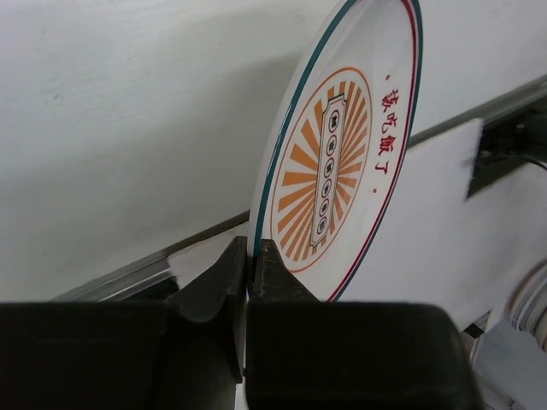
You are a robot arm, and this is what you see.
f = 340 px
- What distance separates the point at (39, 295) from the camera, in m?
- Roughly 0.242 metres.
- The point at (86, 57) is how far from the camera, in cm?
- Its depth is about 19.7 centimetres.
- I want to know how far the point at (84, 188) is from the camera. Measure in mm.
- Its depth is about 226 millimetres.
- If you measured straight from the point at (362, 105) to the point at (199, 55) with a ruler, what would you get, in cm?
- Just about 11.5 centimetres.
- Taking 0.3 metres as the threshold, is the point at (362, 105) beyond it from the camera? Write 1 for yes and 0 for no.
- 0
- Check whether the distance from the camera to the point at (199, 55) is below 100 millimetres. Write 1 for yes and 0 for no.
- 0
